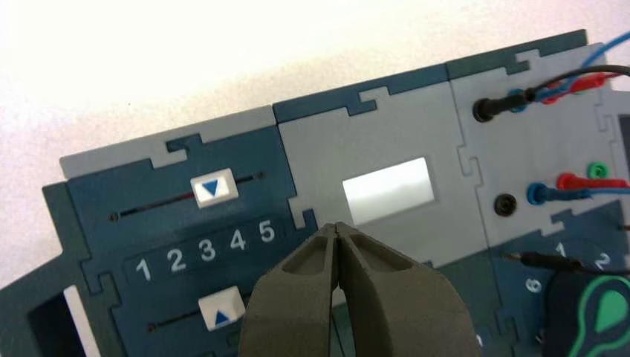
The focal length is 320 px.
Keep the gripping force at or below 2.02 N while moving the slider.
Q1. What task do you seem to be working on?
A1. Operating a manipulation task board

Q2. Work out how far the white knob at (221, 306) is from the camera's viewpoint.
A2. 5.7 in

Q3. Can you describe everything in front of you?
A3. A task board made of interlocking grey and dark blue panels lies on a pale, speckled surface, with your dark gripper reaching over it. On the left are sliders with white knobs marked by blue triangles and a row of printed numbers, and near the middle is a blank, bright rectangular screen. On the right, black, red and blue plugs and cables sit around the board's sockets.

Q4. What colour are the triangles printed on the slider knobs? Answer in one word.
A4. Blue

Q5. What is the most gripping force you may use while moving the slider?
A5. You may use a gripping force of at most 2.02 N.

